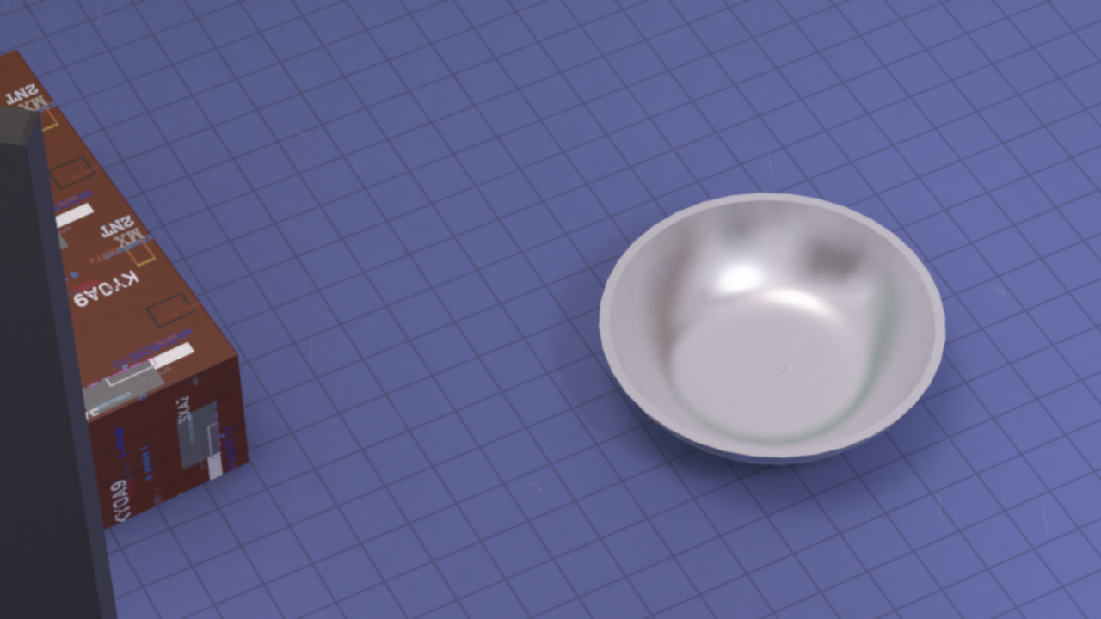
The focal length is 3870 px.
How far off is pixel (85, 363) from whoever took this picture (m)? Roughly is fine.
roughly 1.1 metres
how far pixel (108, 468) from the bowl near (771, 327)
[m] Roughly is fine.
roughly 0.2 metres
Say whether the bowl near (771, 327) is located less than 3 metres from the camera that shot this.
yes
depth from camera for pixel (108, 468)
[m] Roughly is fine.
roughly 1.1 metres
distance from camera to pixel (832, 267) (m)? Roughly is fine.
roughly 1.2 metres
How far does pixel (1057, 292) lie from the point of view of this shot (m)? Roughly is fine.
roughly 1.2 metres
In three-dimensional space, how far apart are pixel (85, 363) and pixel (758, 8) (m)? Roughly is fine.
roughly 0.3 metres
